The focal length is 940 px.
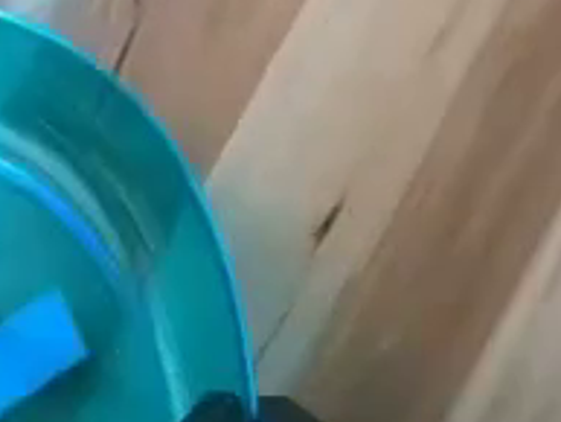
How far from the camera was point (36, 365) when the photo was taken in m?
0.130

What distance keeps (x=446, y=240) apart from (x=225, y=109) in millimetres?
37

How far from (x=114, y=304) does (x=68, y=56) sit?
1.46 inches

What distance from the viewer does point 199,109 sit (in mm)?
139

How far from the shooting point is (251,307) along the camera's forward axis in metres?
0.127

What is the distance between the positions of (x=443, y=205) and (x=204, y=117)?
0.037 m

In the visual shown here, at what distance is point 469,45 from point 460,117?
10mm

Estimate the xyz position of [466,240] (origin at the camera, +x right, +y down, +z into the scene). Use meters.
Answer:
(0.023, 0.004, 0.123)

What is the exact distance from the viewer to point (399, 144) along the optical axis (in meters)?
0.129

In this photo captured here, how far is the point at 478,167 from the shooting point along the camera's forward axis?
0.126 m

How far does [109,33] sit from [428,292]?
6.5 centimetres

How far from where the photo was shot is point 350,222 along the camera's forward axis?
12.8 centimetres

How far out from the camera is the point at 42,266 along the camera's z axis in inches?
5.27

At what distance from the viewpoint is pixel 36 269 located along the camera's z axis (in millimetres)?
134

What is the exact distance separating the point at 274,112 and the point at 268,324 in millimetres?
31

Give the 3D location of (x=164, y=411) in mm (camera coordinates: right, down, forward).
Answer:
(-16, 27, 124)

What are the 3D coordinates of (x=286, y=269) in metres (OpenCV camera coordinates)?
(0.000, 0.008, 0.128)

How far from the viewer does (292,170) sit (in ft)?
0.433
